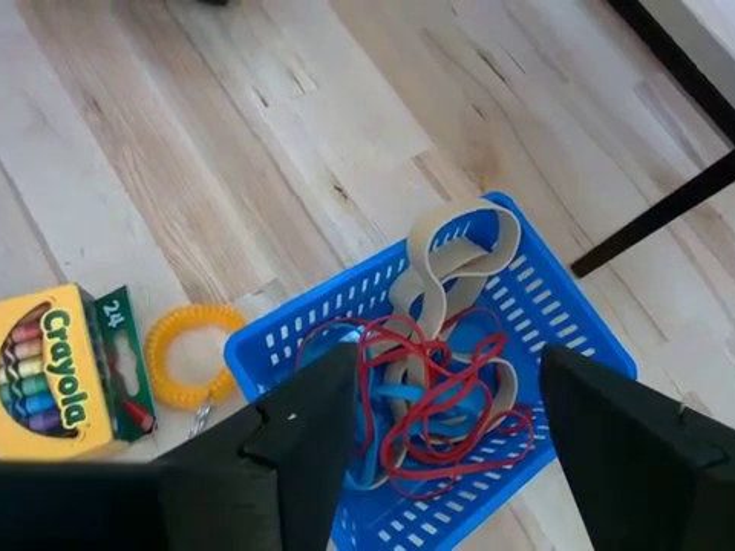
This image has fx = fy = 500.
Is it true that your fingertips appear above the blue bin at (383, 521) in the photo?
Yes.

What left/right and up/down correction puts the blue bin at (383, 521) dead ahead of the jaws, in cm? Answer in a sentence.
To point right at the blue bin, I need to shift 2 centimeters to the left and 13 centimeters down.

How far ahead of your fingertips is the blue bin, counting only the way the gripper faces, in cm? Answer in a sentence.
The approach-axis offset between the TCP and the blue bin is 8 centimeters.

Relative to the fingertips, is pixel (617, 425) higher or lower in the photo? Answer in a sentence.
Pixel (617, 425) is lower in the photo.

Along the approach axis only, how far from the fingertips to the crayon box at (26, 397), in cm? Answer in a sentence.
Moving straight along its axis, the tool tip reaches the level of the crayon box at (26, 397) after 7 centimeters.

